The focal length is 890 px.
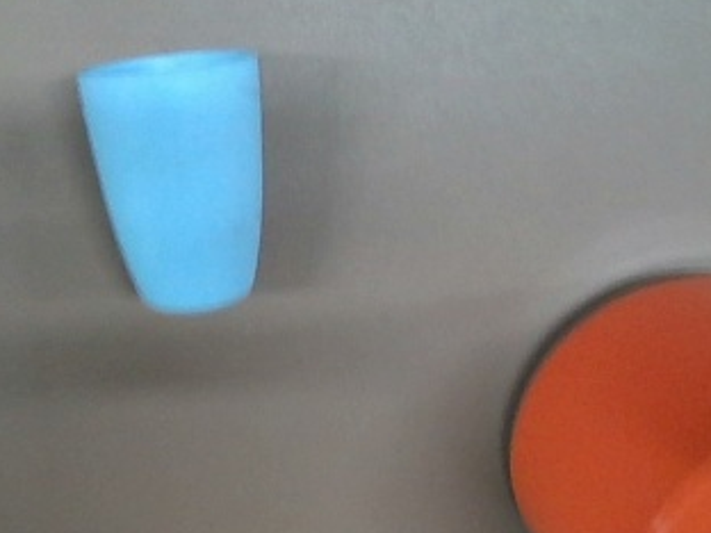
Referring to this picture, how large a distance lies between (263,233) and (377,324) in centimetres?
7.4

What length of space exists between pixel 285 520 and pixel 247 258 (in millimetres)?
158

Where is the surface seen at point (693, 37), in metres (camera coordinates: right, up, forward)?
(0.154, 0.103, 0.430)

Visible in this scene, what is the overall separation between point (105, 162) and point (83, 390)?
135 mm

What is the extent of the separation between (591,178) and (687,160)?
46mm

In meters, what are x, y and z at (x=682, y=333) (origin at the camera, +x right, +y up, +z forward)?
(0.140, -0.030, 0.389)

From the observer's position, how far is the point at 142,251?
38.9 cm

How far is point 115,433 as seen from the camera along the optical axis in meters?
0.454

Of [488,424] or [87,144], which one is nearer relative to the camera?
[87,144]

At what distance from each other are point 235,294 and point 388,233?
83 millimetres

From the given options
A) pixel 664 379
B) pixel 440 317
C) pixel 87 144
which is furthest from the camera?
pixel 440 317

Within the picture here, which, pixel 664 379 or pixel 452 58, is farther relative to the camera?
pixel 452 58

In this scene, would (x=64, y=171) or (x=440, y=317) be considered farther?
(x=440, y=317)

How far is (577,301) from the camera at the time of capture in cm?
45.6

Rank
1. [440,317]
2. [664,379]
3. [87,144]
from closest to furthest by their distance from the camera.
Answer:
[664,379]
[87,144]
[440,317]

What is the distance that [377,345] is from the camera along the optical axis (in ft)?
1.488

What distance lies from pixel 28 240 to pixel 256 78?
0.143 metres

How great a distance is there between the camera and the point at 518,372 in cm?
46.2

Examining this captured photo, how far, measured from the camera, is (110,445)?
45.6cm

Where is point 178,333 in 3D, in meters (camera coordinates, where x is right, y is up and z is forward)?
(-0.090, -0.035, 0.445)

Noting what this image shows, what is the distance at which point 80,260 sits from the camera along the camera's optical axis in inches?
17.03

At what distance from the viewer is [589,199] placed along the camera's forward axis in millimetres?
444

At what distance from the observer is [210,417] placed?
45.6 centimetres
